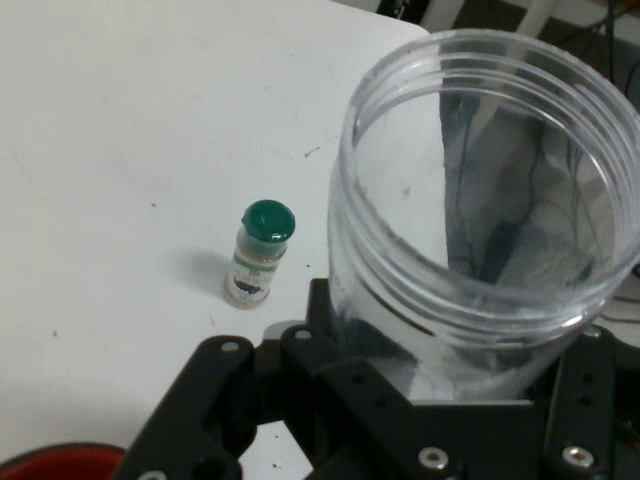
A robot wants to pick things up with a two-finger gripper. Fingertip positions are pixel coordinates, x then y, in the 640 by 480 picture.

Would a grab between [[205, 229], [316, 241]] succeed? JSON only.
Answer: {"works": true}

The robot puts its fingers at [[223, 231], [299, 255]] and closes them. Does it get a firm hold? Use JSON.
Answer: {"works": true}

